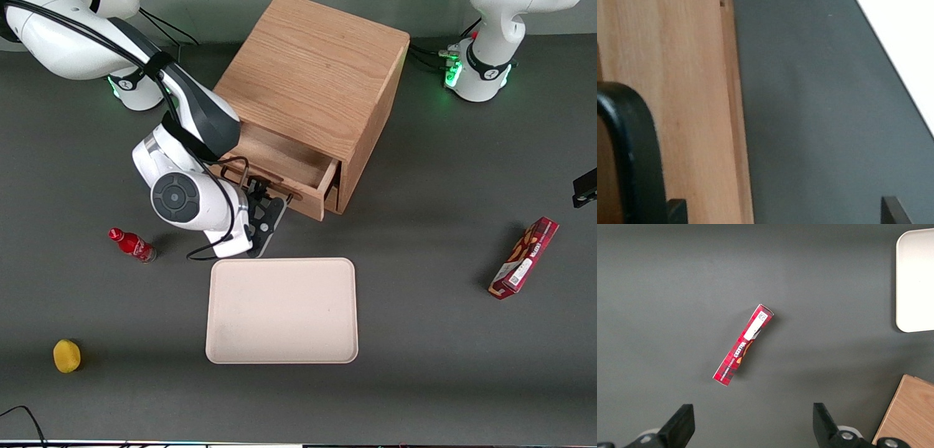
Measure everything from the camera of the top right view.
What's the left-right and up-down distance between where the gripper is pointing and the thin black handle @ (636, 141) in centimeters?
left by 4.0 centimetres and up by 4.5 centimetres
